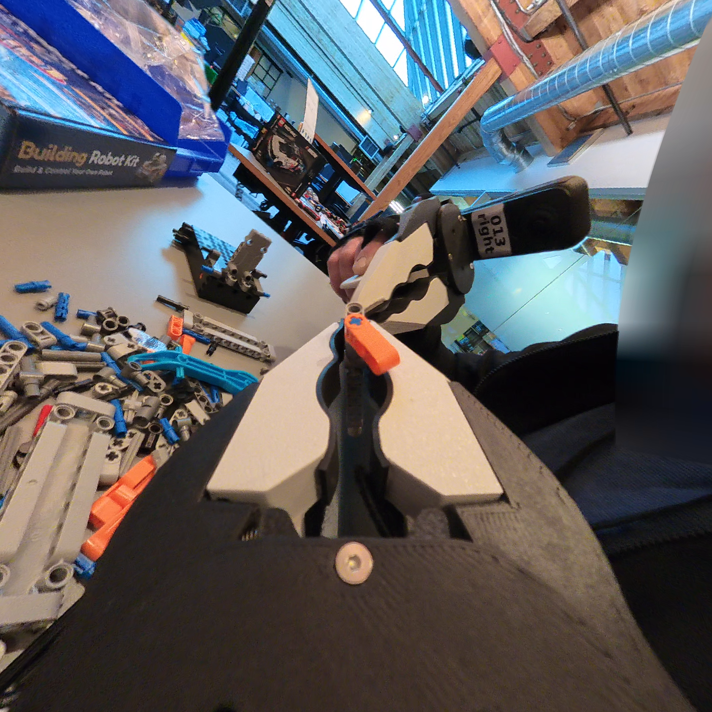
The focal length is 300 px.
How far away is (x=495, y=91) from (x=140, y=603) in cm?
547.0

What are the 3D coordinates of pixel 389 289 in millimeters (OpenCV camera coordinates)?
(20, -40, 179)

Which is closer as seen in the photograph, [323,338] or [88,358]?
[323,338]

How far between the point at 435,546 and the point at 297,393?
0.179 feet

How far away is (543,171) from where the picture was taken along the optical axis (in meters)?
3.581

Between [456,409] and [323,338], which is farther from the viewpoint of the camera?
[323,338]

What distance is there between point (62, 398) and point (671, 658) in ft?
1.097

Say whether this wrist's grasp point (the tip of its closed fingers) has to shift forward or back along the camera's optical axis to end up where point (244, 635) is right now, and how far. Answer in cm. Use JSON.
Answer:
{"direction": "back", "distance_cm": 11.0}

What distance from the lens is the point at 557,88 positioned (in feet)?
8.120

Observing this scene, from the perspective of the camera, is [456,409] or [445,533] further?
[456,409]

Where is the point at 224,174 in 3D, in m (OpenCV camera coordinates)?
(-1.527, -2.102, 3.460)

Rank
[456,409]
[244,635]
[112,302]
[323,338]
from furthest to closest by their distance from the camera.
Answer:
[112,302]
[323,338]
[456,409]
[244,635]

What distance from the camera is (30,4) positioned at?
0.307 meters

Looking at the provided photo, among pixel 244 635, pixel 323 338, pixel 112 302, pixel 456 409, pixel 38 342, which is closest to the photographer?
pixel 244 635

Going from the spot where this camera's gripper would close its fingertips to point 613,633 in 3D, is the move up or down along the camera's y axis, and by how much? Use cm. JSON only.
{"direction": "down", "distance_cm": 5.7}

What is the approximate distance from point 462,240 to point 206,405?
0.230m

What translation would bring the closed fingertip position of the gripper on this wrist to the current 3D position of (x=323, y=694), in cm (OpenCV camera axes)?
(-0.4, 5.8, -11.4)

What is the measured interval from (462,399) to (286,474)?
0.175ft

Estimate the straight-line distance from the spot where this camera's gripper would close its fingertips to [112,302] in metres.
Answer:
0.186

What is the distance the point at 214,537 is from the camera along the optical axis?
0.056 metres

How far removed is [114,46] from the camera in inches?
12.76

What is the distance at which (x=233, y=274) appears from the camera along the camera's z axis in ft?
0.983

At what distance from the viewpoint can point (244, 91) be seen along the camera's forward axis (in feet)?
15.756

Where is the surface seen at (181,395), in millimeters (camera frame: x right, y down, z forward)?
(-109, 25, 186)

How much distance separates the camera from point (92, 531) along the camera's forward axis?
123 mm

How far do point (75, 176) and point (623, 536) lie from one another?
1.685 ft

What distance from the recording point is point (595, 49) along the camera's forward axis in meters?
2.091
